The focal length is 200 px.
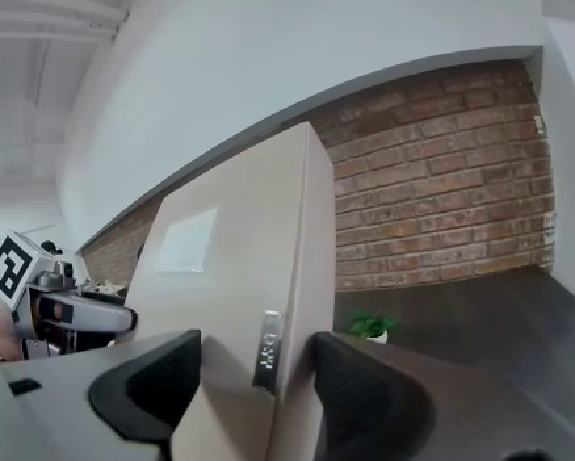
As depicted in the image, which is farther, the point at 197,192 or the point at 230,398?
the point at 197,192

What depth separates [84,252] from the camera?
2.401m

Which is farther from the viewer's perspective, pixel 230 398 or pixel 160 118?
pixel 160 118

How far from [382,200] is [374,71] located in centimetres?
38.3

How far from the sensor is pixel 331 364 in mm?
74

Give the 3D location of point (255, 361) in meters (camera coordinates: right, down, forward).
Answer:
(-0.013, 0.059, 0.079)

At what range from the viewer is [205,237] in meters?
0.123

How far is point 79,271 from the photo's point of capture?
7.994 feet

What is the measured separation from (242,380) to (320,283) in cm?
6.2

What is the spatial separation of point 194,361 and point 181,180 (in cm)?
109.2

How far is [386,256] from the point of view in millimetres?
675

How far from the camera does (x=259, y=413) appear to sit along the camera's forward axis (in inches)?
2.61

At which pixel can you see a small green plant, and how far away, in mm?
[372, 329], 425 mm

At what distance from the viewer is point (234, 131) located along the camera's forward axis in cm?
63.5

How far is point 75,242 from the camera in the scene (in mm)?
2149

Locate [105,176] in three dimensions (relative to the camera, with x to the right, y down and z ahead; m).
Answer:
(-1.372, -0.436, 1.128)

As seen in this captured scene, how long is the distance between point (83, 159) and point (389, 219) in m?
2.508

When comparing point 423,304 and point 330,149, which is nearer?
point 423,304
